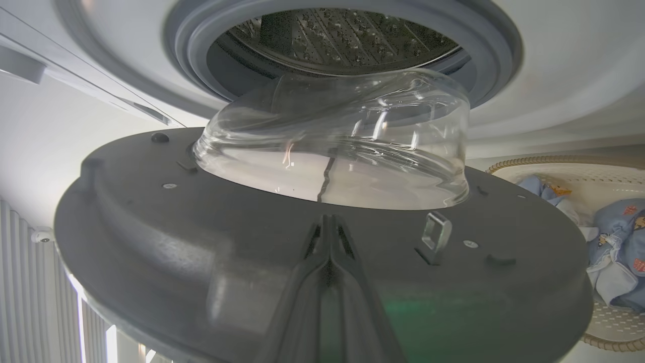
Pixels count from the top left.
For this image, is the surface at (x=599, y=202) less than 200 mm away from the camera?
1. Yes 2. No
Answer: 2. No
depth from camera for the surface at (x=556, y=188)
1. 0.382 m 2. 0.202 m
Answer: 1. 0.382 m
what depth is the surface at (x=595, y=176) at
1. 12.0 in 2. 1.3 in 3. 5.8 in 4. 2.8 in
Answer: 1. 12.0 in
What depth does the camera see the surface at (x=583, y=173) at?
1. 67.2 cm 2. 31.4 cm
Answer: 2. 31.4 cm
